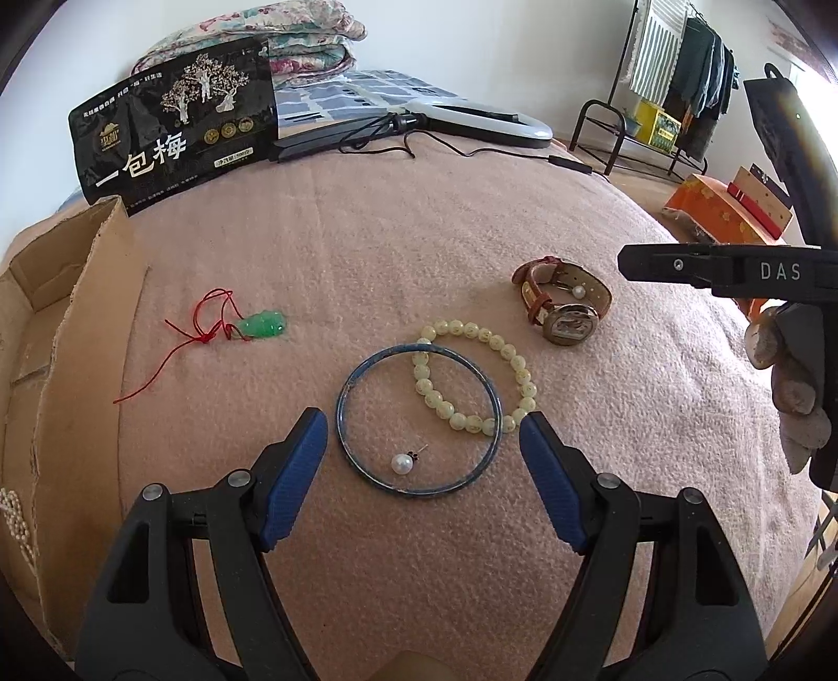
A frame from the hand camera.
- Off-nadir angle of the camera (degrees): 38
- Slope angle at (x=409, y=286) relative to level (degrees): 0
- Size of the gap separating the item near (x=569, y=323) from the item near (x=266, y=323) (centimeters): 13.2
